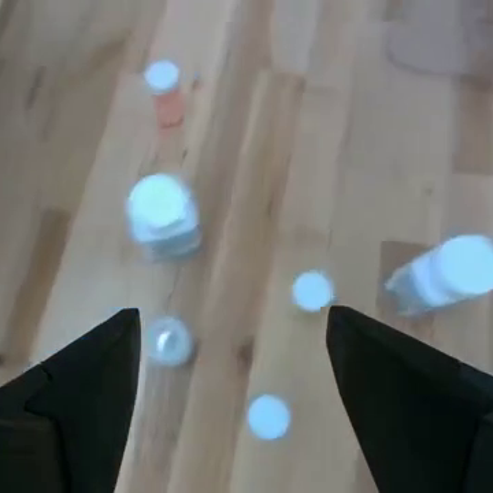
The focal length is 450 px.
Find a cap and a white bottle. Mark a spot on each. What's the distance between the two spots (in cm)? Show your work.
Cap: at (269, 410), depth ≈ 27.9 cm
White bottle: at (458, 271), depth ≈ 27.7 cm
Gap across the image ≈ 14.7 cm
Depth gap = 27.9 − 27.7 = 0.2 cm
Straight-line distance = √(gap across the image² + depth gap²) = √(14.7² + 0.2²) = 14.7 cm
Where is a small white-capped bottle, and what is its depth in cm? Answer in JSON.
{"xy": [163, 70], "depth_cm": 35.8}
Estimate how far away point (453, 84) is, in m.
0.409
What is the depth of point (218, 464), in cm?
32.9
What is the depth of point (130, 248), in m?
0.381
